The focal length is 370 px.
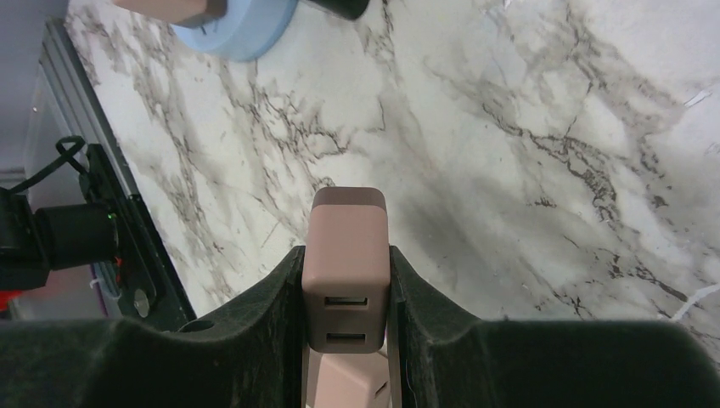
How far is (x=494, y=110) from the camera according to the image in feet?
0.509

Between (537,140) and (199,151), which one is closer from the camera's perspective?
(537,140)

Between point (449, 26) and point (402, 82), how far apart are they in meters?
0.032

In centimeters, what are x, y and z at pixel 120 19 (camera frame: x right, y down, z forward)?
(-23.2, -17.8, 34.9)

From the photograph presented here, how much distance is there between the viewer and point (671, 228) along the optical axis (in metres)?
0.125

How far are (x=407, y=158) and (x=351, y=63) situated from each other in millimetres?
61

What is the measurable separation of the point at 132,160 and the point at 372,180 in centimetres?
29.1

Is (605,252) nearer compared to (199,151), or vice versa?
(605,252)

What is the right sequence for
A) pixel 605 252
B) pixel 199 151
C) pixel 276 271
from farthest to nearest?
pixel 199 151 > pixel 605 252 > pixel 276 271

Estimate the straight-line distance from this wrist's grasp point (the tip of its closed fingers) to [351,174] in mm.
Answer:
65

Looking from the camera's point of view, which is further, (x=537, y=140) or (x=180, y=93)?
(x=180, y=93)

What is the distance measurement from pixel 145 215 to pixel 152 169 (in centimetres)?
5.8

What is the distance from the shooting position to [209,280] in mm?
305

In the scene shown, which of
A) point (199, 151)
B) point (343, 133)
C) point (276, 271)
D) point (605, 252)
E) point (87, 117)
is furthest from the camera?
point (87, 117)

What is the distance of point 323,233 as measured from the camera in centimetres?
11.9

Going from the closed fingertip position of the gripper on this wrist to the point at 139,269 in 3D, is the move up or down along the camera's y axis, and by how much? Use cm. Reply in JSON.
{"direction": "down", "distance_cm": 4.4}

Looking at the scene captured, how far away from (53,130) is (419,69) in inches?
21.79

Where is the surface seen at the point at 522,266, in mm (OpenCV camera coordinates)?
(68, 26, 155)

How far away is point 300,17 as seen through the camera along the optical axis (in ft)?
0.699

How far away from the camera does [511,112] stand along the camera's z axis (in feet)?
0.496

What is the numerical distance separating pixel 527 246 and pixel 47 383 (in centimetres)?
15.5

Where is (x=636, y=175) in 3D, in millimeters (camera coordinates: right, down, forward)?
(97, -11, 129)

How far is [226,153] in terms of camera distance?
27.1 cm

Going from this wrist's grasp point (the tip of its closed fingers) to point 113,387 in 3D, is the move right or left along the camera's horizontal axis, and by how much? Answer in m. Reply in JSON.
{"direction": "left", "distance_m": 0.020}

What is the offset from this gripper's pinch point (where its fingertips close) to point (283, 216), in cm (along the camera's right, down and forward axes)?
(-4.6, -1.2, 9.2)

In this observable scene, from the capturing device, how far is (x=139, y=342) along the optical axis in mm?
40

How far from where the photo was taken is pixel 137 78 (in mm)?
341
